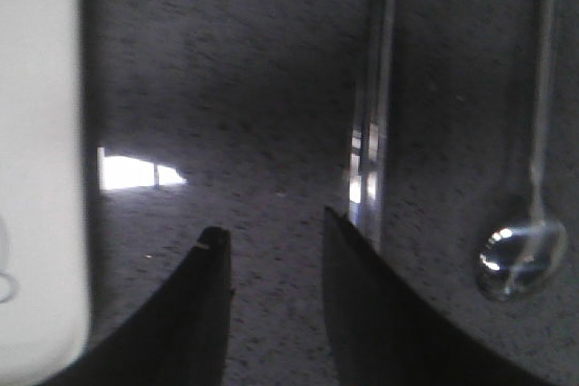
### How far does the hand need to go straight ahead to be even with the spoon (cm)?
8.7

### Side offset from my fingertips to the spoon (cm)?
right: 10.1

